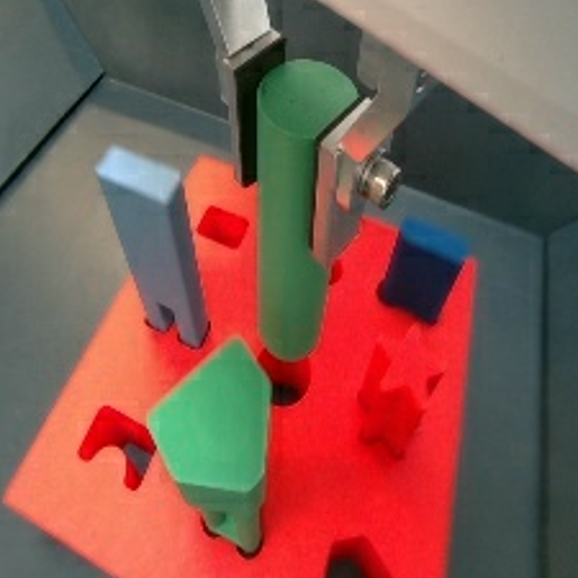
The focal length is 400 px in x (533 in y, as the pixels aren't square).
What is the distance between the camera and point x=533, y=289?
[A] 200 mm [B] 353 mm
[B] 353 mm
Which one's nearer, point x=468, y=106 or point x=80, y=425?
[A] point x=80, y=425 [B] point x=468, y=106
[A] point x=80, y=425
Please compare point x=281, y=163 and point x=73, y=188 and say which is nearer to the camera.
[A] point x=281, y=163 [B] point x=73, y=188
[A] point x=281, y=163
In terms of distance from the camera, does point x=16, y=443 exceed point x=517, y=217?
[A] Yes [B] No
[B] No
